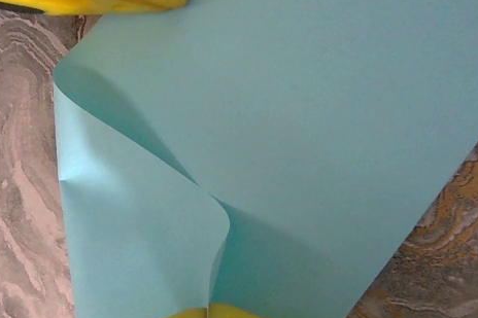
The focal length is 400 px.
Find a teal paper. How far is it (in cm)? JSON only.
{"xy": [336, 66], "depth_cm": 9.2}
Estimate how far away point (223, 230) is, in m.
0.097
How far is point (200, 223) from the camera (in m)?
0.099
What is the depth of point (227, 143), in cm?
9.9
